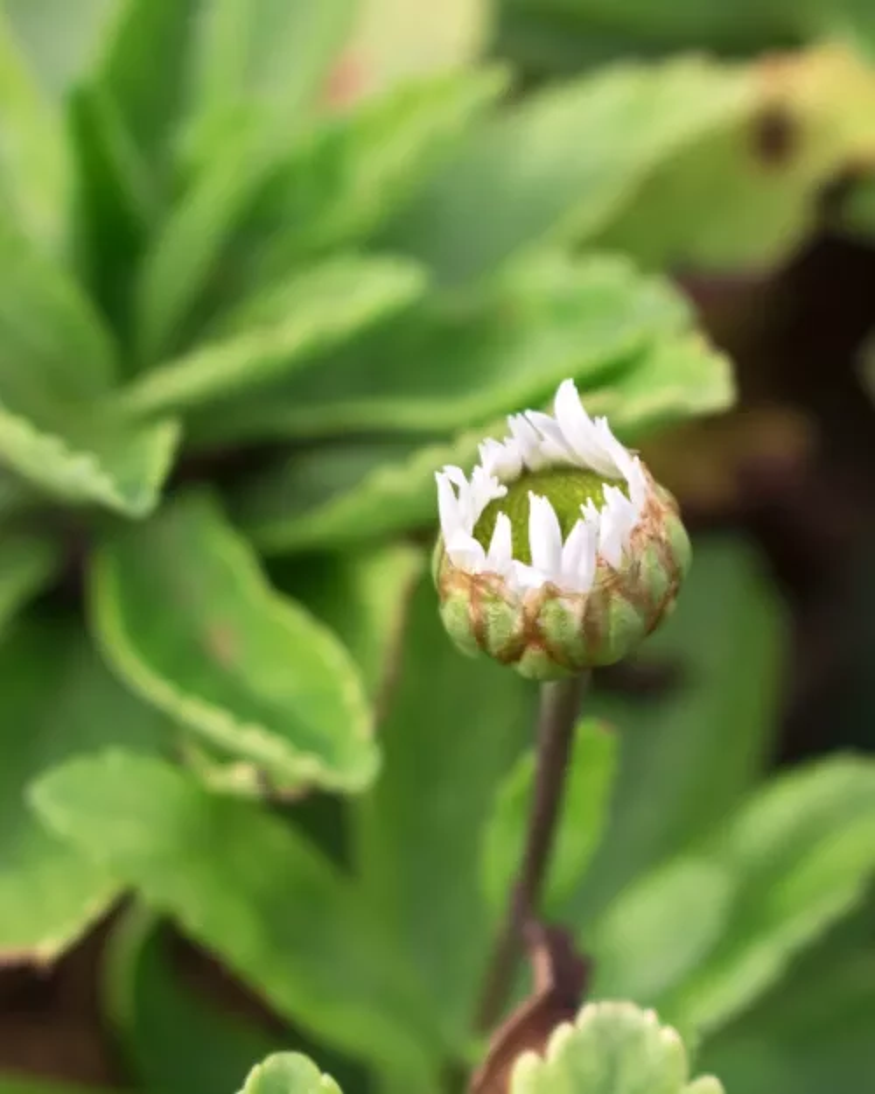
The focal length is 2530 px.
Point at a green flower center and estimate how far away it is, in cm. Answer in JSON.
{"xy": [555, 492], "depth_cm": 14.5}
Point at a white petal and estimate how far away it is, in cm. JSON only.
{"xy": [580, 429], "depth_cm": 14.5}
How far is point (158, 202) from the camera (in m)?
0.209
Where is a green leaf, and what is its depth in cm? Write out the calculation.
Location: (478, 354)
Edges: (195, 427), (683, 307)
Size in pixels = √((683 − 195)² + (427 − 307)²) = 503 px
Real size ≈ 4.0 cm
Distance = focal length × real size / size in pixels = 2530 × 4.0 / 503 = 20.1 cm
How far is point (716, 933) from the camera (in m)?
0.186
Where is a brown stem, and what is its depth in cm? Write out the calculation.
Location: (536, 841)
Edges: (487, 1030), (574, 676)
Size in pixels = √((574 − 487)² + (1030 − 676)²) = 365 px
Real size ≈ 2.3 cm
Distance = focal length × real size / size in pixels = 2530 × 2.3 / 365 = 15.9 cm
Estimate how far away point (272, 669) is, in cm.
18.3
